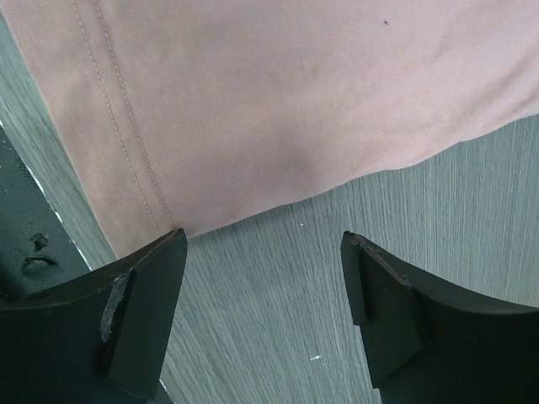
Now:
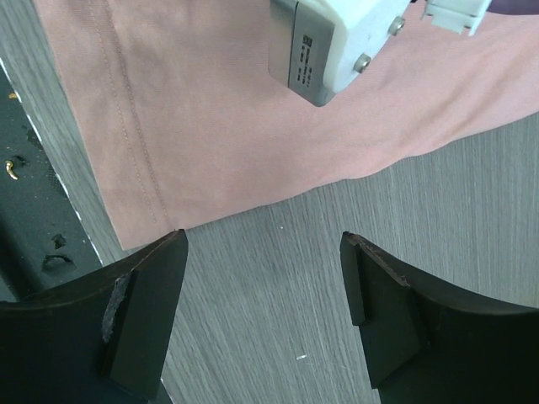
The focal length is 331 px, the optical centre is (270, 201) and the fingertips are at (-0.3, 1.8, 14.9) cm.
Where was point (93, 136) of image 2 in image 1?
[73, 133]
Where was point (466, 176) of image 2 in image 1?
[512, 162]
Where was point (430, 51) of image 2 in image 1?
[499, 11]
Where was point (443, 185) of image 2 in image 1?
[485, 173]
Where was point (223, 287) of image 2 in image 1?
[233, 291]
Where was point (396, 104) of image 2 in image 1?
[450, 80]
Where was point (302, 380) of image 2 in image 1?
[315, 380]
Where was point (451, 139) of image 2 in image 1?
[507, 121]
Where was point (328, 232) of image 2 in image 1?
[354, 228]
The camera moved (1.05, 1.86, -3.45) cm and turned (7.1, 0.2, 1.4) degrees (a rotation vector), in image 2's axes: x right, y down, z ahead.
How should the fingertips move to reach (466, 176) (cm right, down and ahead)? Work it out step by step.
In image 1: (512, 162)
Lens distortion: small
Without the rotation = (512, 162) rotated by (-7.1, -0.2, -1.4) degrees = (508, 197)
Parallax in x = 508 - 466 = 42 px
Pixels from centre = 508 - 270 = 238 px
Depth = (focal length × move right - pixels from centre × move ahead) / parallax = (331 × 1.05 - 238 × (-3.45)) / 42 = (347.55 - (-821.1)) / 42 = 1168.65 / 42 = 27.8 cm
Right of the camera ≈ 16.6 cm
Down from the camera ≈ -2.2 cm
From the fingertips = (right, down, depth) - fingertips = (16.6, -2.2, 27.8) - (-0.3, 1.8, 14.9) = (16.9, -4.0, 12.9) cm
Is that point where the fingertips would close? no
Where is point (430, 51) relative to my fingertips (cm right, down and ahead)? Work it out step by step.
In image 1: (499, 11)
Lens distortion: small
Without the rotation = (499, 11) rotated by (-7.1, -0.2, -1.4) degrees = (480, 57)
Parallax in x = 480 - 430 = 50 px
Pixels from centre = 480 - 270 = 210 px
Depth = (focal length × move right - pixels from centre × move ahead) / parallax = (331 × 1.05 - 210 × (-3.45)) / 50 = (347.55 - (-724.5)) / 50 = 1072.05 / 50 = 21.4 cm
Right of the camera ≈ 10.5 cm
Down from the camera ≈ -9.8 cm
From the fingertips = (right, down, depth) - fingertips = (10.5, -9.8, 21.4) - (-0.3, 1.8, 14.9) = (10.8, -11.6, 6.5) cm
Is that point where the fingertips would close? no
